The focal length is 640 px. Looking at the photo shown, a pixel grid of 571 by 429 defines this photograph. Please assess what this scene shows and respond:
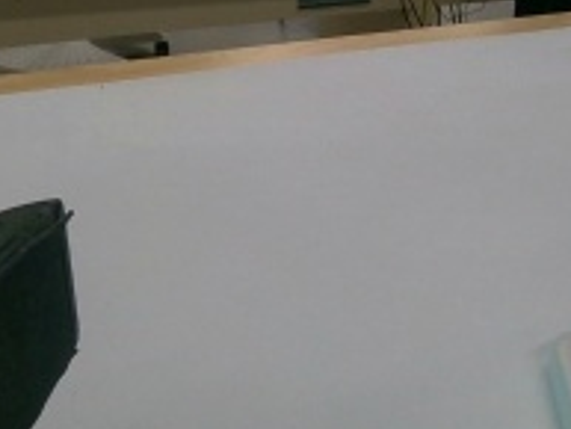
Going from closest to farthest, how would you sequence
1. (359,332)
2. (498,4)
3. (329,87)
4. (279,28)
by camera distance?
1. (359,332)
2. (329,87)
3. (279,28)
4. (498,4)

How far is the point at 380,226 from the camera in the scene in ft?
0.942

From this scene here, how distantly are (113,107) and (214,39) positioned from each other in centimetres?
127.8

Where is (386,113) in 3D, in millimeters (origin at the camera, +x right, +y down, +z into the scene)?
(63, -62, 394)

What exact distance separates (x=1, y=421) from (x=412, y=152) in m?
0.298

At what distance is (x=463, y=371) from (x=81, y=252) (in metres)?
0.156

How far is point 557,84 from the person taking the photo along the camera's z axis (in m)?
0.448

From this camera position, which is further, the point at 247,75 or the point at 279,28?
the point at 279,28

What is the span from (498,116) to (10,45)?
1.260 metres

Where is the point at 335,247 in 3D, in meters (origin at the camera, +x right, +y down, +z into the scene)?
(0.022, 0.014, 0.274)

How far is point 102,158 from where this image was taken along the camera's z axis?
0.339m

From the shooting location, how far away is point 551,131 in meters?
0.376

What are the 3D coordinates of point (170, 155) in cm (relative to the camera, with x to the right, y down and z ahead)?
(-6.1, -3.2, 34.3)

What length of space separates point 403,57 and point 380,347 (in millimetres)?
315

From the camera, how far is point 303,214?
0.971ft

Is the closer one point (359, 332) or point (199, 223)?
point (359, 332)

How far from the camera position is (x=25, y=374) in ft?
0.266

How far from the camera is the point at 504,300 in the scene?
0.245m

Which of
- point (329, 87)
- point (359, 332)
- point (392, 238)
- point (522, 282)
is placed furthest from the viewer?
point (329, 87)

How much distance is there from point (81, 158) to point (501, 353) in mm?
229

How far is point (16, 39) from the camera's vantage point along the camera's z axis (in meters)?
1.381

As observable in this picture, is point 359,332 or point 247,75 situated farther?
point 247,75

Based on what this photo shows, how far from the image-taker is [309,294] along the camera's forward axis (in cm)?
24.7
